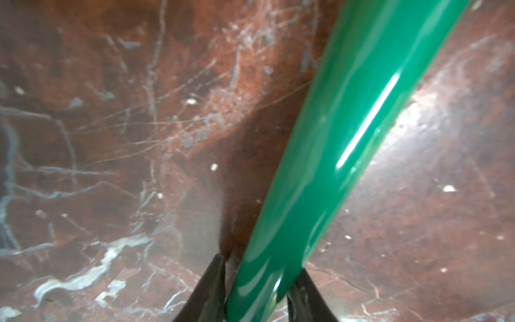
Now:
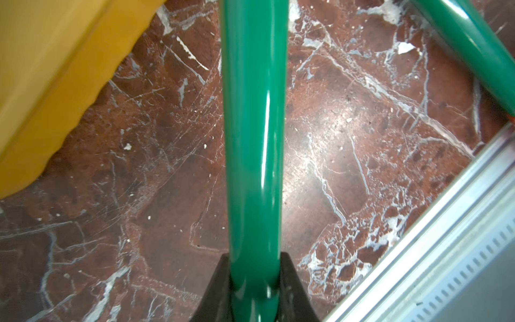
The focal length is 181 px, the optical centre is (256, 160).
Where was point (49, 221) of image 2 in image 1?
[2, 100]
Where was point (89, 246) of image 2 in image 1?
[83, 179]
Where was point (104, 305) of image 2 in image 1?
[101, 274]
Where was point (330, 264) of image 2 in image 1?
out of view
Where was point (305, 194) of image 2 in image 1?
out of view
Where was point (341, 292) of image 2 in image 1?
out of view
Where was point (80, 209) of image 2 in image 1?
[69, 94]
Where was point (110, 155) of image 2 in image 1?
out of view
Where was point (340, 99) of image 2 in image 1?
out of view
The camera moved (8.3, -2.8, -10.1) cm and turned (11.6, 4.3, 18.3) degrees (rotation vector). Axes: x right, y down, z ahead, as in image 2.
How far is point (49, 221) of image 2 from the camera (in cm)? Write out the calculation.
Match in image 1: (2, 100)
Lens distortion: small
With the camera's turn undone = (2, 100) rotated by (-11.6, -4.3, -18.3) degrees = (-44, 227)
Disparity in x = -44 - 49 = -93 px
Pixels from centre = -44 - 256 = -300 px
Depth = (focal length × move right - pixels from centre × move ahead) / disparity = (181 × 8.3 - (-300) × (-10.1)) / (-93) = (1502.3 - 3030) / (-93) = -1527.7 / (-93) = 16.4 cm
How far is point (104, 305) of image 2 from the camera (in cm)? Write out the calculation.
Match in image 1: (101, 274)
Lens distortion: small, but non-square pixels can throw off triangulation
Depth ≈ 18.7 cm
